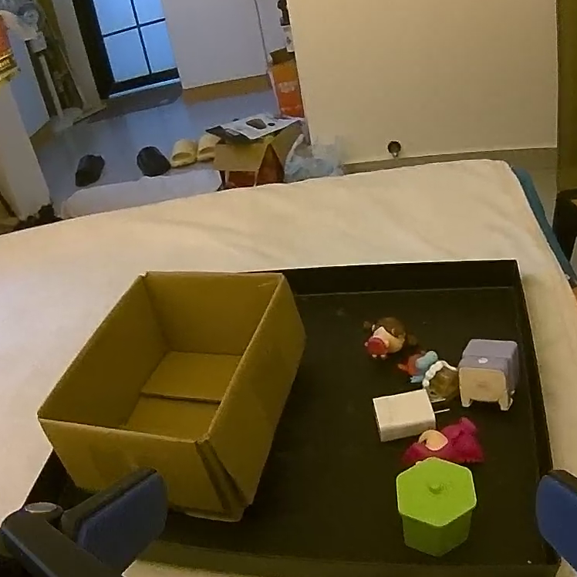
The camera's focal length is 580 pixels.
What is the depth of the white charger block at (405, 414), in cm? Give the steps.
Actual span ~ 4.7 cm
Endpoints: (376, 420), (434, 409)
Span in pixels = sqrt((434 - 376)**2 + (420 - 409)**2) = 59 px
Depth = focal length * actual span / span in pixels = 580 * 4.7 / 59 = 46.2 cm
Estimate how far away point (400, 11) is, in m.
1.475
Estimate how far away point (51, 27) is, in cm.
272.0
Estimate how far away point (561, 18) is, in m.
0.739
